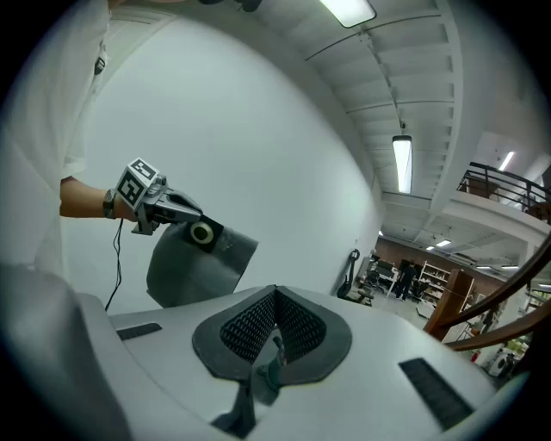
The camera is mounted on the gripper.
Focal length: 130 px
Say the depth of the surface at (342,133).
110.3 cm
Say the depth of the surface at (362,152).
144.3 cm
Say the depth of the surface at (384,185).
215.3 cm
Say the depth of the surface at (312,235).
117.0 cm
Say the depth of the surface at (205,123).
49.3 cm
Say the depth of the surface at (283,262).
103.2 cm
